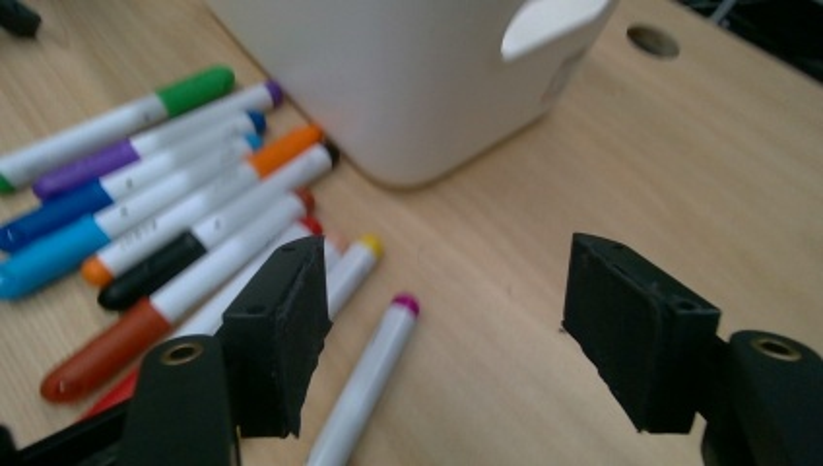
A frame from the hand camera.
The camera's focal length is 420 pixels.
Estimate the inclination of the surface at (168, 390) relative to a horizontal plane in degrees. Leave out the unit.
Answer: 41
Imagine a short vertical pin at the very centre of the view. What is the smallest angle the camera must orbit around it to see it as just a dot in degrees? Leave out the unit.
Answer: 32
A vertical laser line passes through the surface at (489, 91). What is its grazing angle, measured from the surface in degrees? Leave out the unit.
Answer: 4
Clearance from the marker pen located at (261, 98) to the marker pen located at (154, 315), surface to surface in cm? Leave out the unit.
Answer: 6
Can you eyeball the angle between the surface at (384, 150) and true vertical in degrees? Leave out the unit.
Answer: 6
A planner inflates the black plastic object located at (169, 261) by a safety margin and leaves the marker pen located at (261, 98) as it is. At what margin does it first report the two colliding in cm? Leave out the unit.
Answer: 6
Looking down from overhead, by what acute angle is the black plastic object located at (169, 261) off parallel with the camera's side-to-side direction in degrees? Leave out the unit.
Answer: 49
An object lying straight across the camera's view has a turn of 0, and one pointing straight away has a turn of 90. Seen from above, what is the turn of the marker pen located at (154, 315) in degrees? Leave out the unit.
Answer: 53
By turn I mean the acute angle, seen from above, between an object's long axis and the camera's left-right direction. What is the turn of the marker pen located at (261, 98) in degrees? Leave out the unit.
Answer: 44
